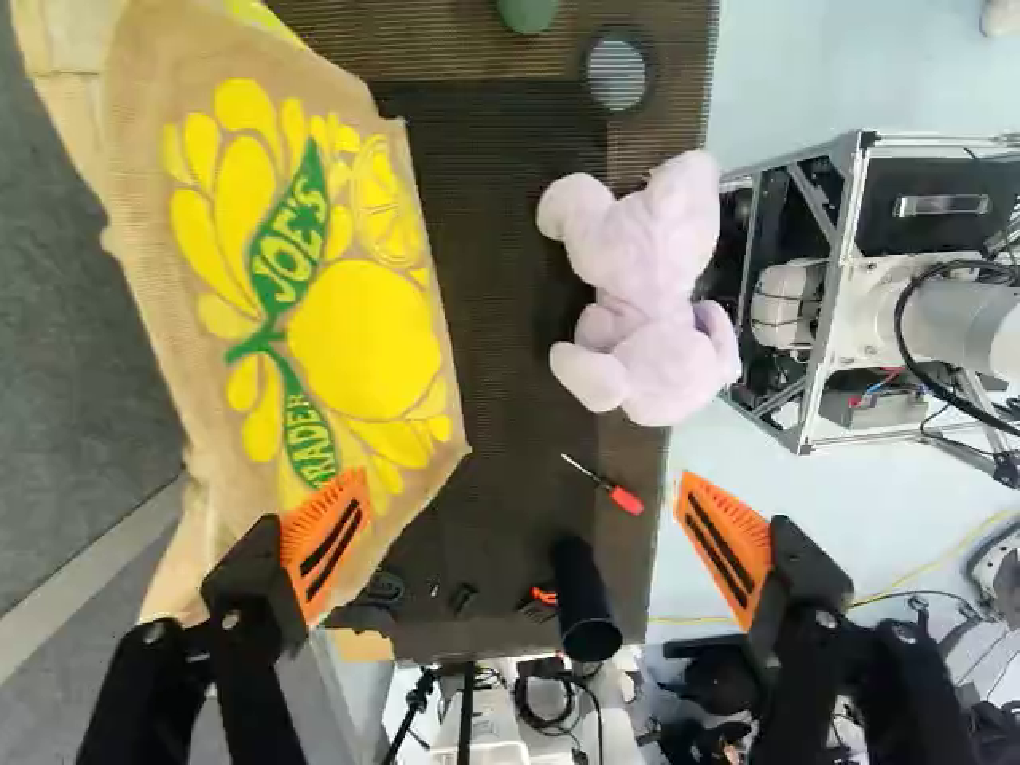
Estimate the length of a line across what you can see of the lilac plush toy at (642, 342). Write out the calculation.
True size ~ 23.3 cm
Endpoints: (626, 196), (652, 424)
Size in pixels = sqrt((652 - 626)**2 + (424 - 196)**2) = 229 px
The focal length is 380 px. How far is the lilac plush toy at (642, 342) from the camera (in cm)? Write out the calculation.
Distance = focal length * true size / size in pixels = 380 * 23.3 / 229 = 38.7 cm
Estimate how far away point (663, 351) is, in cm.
38.2
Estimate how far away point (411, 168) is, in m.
0.446
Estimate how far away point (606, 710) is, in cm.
91.1
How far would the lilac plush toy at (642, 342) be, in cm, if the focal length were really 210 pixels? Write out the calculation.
Distance = focal length * true size / size in pixels = 210 * 23.3 / 229 = 21.4 cm
